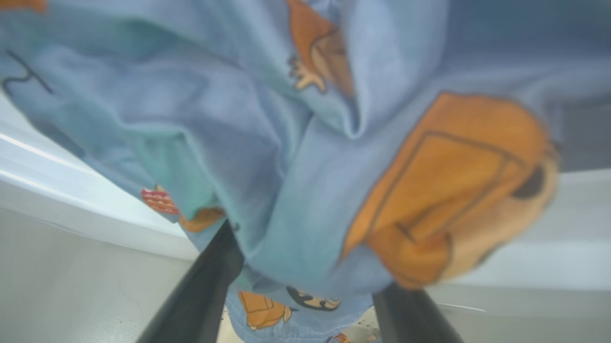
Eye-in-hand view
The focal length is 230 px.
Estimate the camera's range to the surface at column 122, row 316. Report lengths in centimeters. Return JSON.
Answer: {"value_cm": 28.4}
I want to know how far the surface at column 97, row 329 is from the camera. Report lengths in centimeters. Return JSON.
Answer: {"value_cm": 27.4}
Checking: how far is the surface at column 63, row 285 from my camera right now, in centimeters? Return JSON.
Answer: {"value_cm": 29.2}
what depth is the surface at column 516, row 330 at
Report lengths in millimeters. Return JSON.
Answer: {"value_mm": 292}
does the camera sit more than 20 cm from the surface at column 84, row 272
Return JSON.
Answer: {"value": true}
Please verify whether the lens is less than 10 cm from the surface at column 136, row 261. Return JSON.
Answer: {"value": false}
